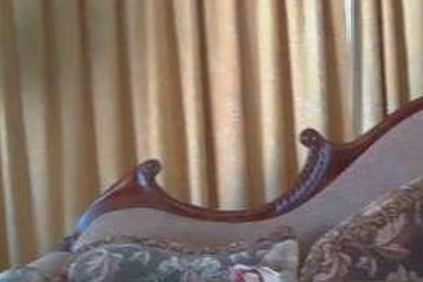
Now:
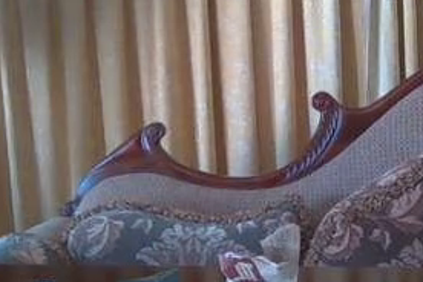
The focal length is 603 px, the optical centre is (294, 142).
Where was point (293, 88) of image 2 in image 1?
[281, 125]
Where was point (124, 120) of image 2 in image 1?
[118, 158]
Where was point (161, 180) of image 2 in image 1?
[157, 214]
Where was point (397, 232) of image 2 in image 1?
[382, 259]
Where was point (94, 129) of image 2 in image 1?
[89, 167]
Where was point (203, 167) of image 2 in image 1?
[195, 202]
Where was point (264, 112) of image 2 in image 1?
[254, 149]
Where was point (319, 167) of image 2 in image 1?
[307, 200]
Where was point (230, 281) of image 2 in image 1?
out of view
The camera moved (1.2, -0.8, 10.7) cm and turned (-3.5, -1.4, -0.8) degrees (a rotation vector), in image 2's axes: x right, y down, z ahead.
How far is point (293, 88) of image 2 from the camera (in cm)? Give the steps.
In image 1: (281, 125)
Lens distortion: small
Without the rotation = (281, 125) rotated by (3.5, 1.4, 0.8) degrees = (296, 88)
Parallax in x = 296 − 293 = 3 px, too small to triangulate
Estimated depth ≈ 242.2 cm
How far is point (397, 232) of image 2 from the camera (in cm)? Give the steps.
In image 1: (382, 259)
Lens distortion: small
Without the rotation = (382, 259) rotated by (3.5, 1.4, 0.8) degrees = (395, 223)
Parallax in y = 223 − 232 = -9 px, too small to triangulate
Estimated depth ≈ 157.6 cm
